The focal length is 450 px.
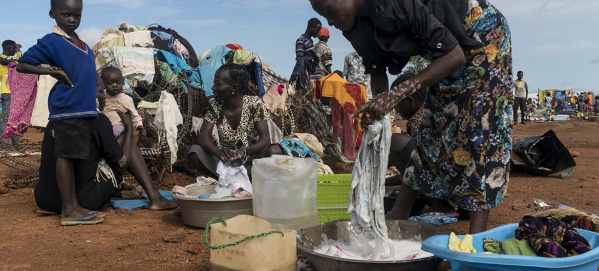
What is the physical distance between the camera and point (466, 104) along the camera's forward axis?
7.50 ft

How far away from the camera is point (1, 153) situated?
15.2ft

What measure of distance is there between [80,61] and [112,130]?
62cm

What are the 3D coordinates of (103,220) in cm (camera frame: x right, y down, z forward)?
(-145, 63, 333)

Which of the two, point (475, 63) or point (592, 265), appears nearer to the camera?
point (592, 265)

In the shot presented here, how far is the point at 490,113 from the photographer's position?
7.34 feet

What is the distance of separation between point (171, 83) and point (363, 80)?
10.0 feet

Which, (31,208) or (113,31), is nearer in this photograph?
(31,208)

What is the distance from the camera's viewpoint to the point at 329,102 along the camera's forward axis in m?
6.33

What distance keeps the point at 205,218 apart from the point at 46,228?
1.15 meters

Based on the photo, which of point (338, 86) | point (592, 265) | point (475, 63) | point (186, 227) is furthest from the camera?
point (338, 86)

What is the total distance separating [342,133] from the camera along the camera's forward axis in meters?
6.31

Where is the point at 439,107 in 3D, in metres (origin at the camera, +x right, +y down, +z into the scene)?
(0.75, -0.15, 2.41)

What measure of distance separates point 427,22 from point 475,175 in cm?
85

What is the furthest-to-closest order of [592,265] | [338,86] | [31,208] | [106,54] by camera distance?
[338,86] > [106,54] > [31,208] > [592,265]

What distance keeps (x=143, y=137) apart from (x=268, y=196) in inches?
120

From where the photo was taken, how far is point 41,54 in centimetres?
322

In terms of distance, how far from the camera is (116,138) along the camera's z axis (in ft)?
12.3

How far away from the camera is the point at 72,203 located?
10.8 feet

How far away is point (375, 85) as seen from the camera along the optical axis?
2518mm

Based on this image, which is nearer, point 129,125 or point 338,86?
point 129,125

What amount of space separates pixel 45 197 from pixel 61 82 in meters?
0.92

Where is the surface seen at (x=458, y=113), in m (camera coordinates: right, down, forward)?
(0.82, -0.12, 2.33)
